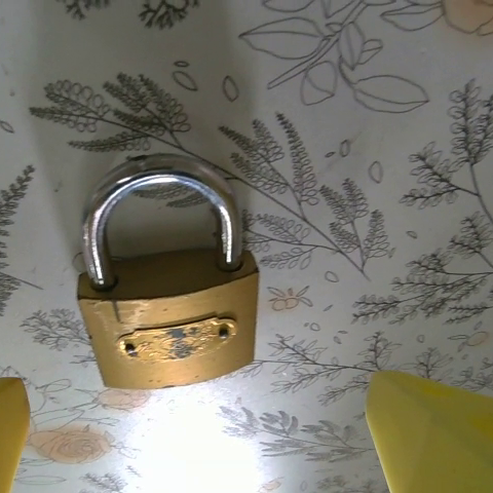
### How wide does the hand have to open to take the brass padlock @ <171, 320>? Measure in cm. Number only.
4.4

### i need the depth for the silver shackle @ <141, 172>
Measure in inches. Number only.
3.5

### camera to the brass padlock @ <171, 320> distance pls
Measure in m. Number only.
0.104

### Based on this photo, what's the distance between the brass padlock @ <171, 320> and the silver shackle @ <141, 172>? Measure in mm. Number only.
39

